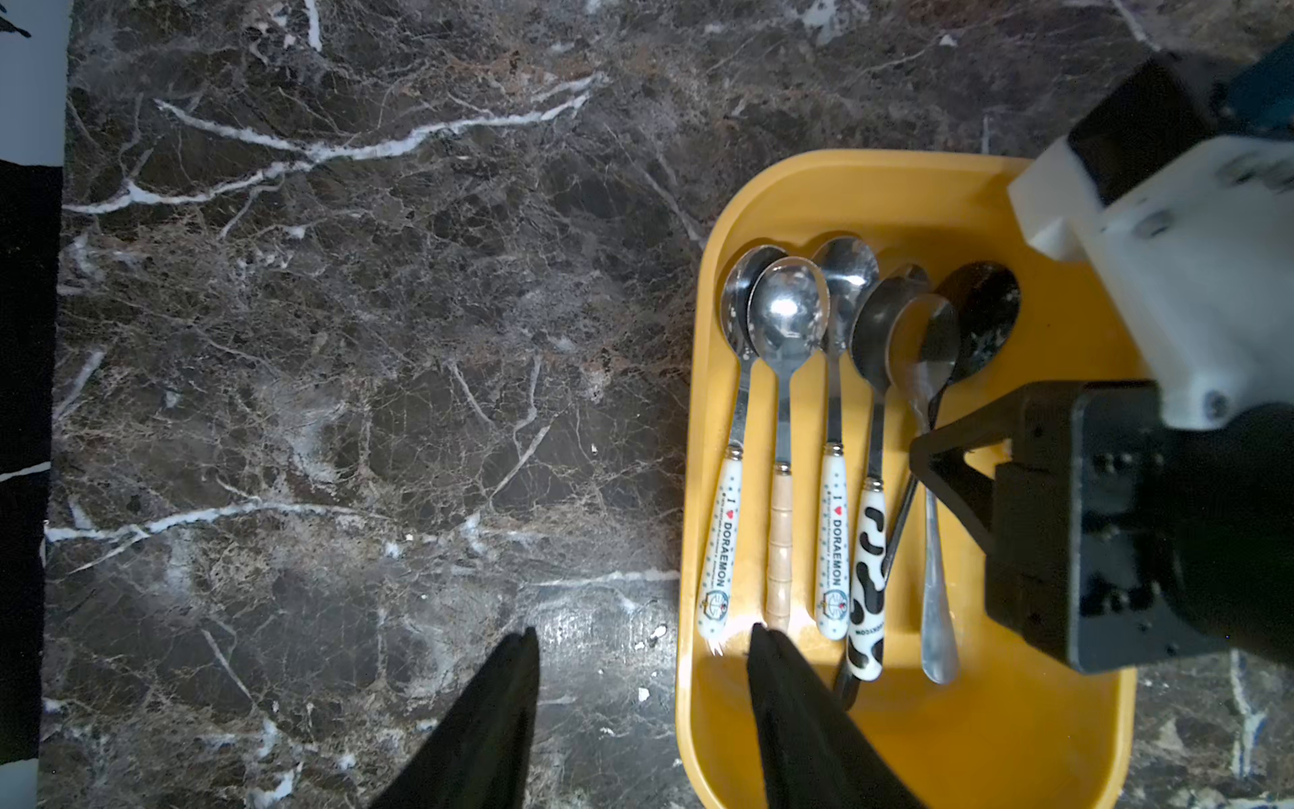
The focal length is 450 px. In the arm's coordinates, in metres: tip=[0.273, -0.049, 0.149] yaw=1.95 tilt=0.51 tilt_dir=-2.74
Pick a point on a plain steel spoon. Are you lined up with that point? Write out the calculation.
Plain steel spoon: at (935, 594)
Going straight down, the gripper lands at: (641, 509)
Gap right in the image ≈ 0.147 m
Gap up in the image ≈ -0.039 m
Image right, in the arm's axes = (cos(yaw), sin(yaw)) = (cos(1.95), sin(1.95)) = (-0.370, 0.929)
Image up, in the arm's axes = (-sin(yaw), cos(yaw)) = (-0.929, -0.370)
Move = gap right * image right + gap up * image up = 0.147 * (-0.370, 0.929) + (-0.039) * (-0.929, -0.370) = (-0.018, 0.151) m
Target = tip + move = (0.273, -0.049) + (-0.018, 0.151) = (0.255, 0.102) m
Length of the move = sqrt((-0.018)^2 + 0.151^2) = 0.152 m
Lined up (within 0.02 m)? 0.152 >= 0.02, so no
